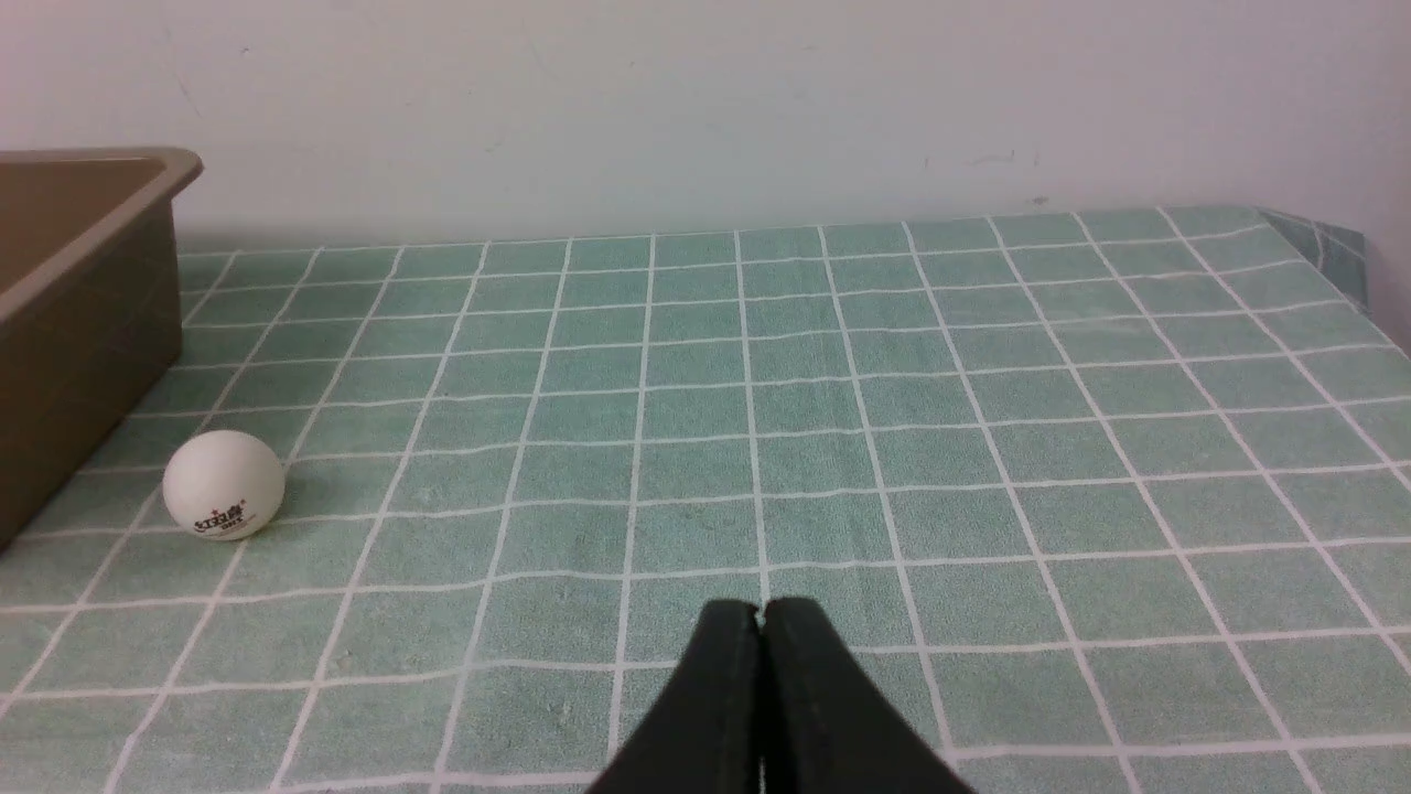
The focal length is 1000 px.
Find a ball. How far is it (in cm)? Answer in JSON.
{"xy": [224, 485], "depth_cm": 34.9}
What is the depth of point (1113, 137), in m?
0.556
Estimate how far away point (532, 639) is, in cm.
32.1
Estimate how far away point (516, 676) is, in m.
0.308
